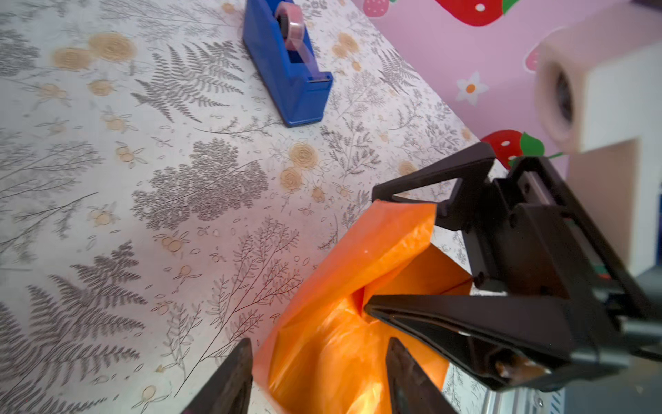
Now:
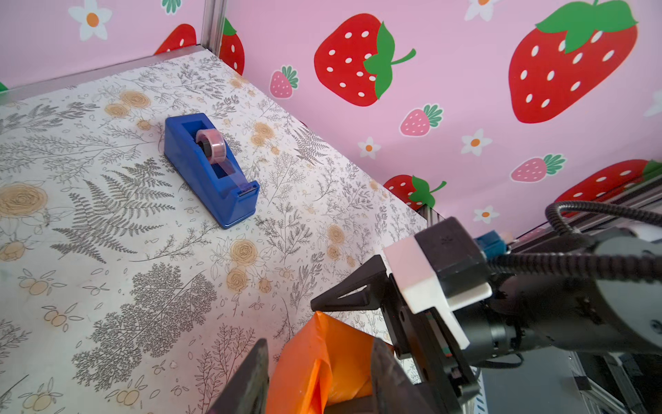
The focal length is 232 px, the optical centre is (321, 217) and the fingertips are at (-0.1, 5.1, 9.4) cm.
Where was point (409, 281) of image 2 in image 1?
[603, 54]
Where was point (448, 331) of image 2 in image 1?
[605, 245]
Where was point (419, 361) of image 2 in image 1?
[528, 284]
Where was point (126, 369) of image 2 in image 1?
[174, 220]
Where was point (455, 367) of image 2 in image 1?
[617, 295]
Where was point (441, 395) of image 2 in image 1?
[583, 321]
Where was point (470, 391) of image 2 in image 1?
[641, 332]
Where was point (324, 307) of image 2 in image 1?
[389, 198]
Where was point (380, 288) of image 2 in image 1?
[472, 196]
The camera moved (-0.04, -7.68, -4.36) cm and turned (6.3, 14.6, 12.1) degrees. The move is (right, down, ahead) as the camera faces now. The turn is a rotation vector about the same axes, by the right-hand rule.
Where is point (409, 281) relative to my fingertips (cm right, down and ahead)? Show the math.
In image 1: (603, 54)
Lens distortion: small
Corrected for the turn = (603, 54) rotated by (-6.3, -14.6, -12.1) degrees = (452, 81)
Parallax in y = 81 - 281 = -200 px
Pixels from centre = 81 - 217 = -136 px
Depth = (focal length * move down - pixels from centre * move ahead) / parallax = (232 * (-7.68) - (-136) * (-4.36)) / (-200) = (-1781.76 - 592.96) / (-200) = -2374.72 / (-200) = 11.9 cm
Right of the camera ~ 4.5 cm
Down from the camera ~ 3.0 cm
From the fingertips = (right, down, depth) - fingertips = (4.5, 3.0, 11.9) - (-0.1, 5.1, 9.4) = (4.6, -2.1, 2.5) cm
Between the fingers? no
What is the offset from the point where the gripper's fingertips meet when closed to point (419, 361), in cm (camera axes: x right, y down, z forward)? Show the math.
In image 1: (528, 284)
Lens distortion: small
Corrected for the turn = (528, 284) rotated by (-6.3, -14.6, -12.1) degrees = (454, 265)
Parallax in y = 265 - 361 = -96 px
Pixels from centre = 265 - 217 = 48 px
Depth = (focal length * move down - pixels from centre * move ahead) / parallax = (232 * (-7.68) - 48 * (-4.36)) / (-96) = (-1781.76 - (-209.28)) / (-96) = -1572.48 / (-96) = 16.4 cm
Right of the camera ~ 6.9 cm
Down from the camera ~ 9.6 cm
From the fingertips = (right, down, depth) - fingertips = (6.9, 9.6, 16.4) - (-0.1, 5.1, 9.4) = (7.0, 4.5, 7.0) cm
Between the fingers? no
